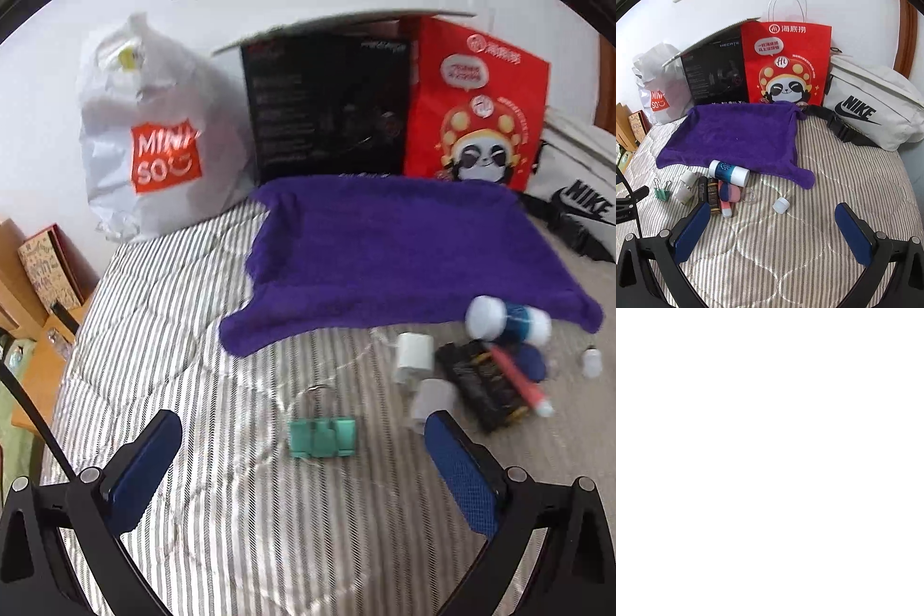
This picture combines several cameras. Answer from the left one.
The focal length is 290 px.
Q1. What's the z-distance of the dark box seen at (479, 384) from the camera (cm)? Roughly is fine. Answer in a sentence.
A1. The estimated depth of the dark box seen at (479, 384) from the camera is 19 centimetres.

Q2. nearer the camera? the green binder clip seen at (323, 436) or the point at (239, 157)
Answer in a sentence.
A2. When the green binder clip seen at (323, 436) and the point at (239, 157) are compared by distance to the camera, the closer is the green binder clip seen at (323, 436).

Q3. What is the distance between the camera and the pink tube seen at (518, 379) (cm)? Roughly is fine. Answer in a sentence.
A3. The camera is separated from the pink tube seen at (518, 379) by 18 centimetres.

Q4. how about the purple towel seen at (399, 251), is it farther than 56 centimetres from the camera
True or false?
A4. false

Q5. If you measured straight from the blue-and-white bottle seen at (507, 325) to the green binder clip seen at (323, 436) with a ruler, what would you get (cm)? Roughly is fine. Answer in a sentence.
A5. The estimated distance from the green binder clip seen at (323, 436) to the blue-and-white bottle seen at (507, 325) is 16 centimetres.

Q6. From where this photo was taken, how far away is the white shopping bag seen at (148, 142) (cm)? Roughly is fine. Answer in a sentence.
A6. From the viewpoint of this photo, the white shopping bag seen at (148, 142) is 25 centimetres away.

